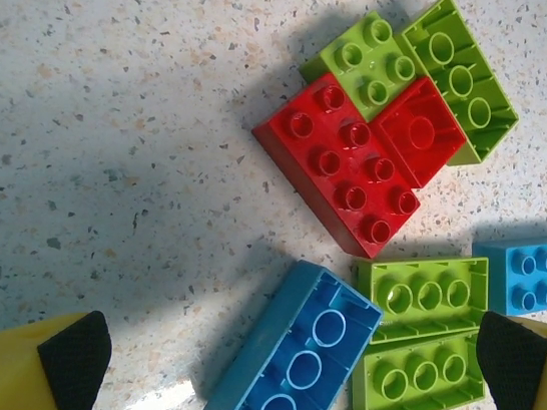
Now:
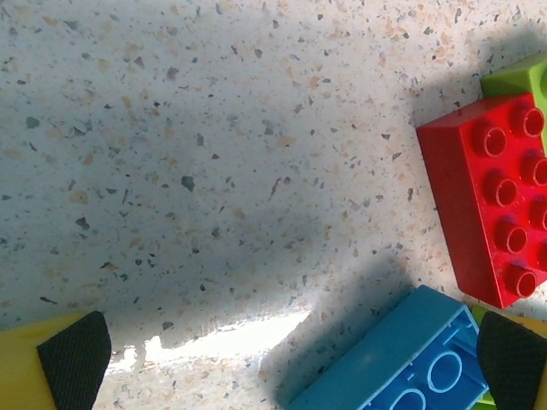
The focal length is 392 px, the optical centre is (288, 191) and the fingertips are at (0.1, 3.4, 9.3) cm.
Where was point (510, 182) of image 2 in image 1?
[331, 153]
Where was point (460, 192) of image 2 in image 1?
[300, 173]
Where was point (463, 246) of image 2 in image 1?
[326, 215]
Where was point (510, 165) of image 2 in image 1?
[327, 139]
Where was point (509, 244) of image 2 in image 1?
[349, 204]
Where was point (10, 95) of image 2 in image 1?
out of view
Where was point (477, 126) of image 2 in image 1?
[285, 117]
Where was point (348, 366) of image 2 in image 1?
[248, 348]
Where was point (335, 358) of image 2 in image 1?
[243, 345]
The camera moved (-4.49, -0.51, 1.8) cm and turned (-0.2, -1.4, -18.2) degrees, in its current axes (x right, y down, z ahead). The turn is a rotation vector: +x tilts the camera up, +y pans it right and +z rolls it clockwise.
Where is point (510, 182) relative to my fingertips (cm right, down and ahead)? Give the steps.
Match in image 1: (331, 153)
Lens distortion: small
With the camera's turn undone = (331, 153) rotated by (0.2, 1.4, 18.2) degrees = (351, 168)
Parallax in x = 351 − 510 = -159 px
Pixels from centre = 351 − 288 = 63 px
Depth = (focal length × move right − pixels from centre × move ahead) / parallax = (392 × (-4.49) − 63 × 1.8) / (-159) = (-1760.08 − 113.4) / (-159) = -1873.48 / (-159) = 11.8 cm
Right of the camera = (x − centre x) × depth / focal length = (510 − 288) × 11.8 / 392 = 6.7 cm
Down from the camera = (y − centre y) × depth / focal length = (182 − 191) × 11.8 / 392 = -0.3 cm
From the fingertips = (right, down, depth) − fingertips = (6.7, -0.3, 11.8) − (0.1, 3.4, 9.3) = (6.6, -3.7, 2.5) cm
Between the fingers? no
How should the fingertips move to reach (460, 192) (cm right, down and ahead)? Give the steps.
Match in image 1: (300, 173)
Lens distortion: small
With the camera's turn undone = (300, 173) rotated by (0.2, 1.4, 18.2) degrees = (315, 178)
Parallax in x = 315 − 460 = -145 px
Pixels from centre = 315 − 288 = 27 px
Depth = (focal length × move right − pixels from centre × move ahead) / parallax = (392 × (-4.49) − 27 × 1.8) / (-145) = (-1760.08 − 48.6) / (-145) = -1808.68 / (-145) = 12.5 cm
Right of the camera = (x − centre x) × depth / focal length = (460 − 288) × 12.5 / 392 = 5.5 cm
Down from the camera = (y − centre y) × depth / focal length = (192 − 191) × 12.5 / 392 = 0.0 cm
From the fingertips = (right, down, depth) − fingertips = (5.5, 0.0, 12.5) − (0.1, 3.4, 9.3) = (5.4, -3.4, 3.2) cm
Between the fingers? no
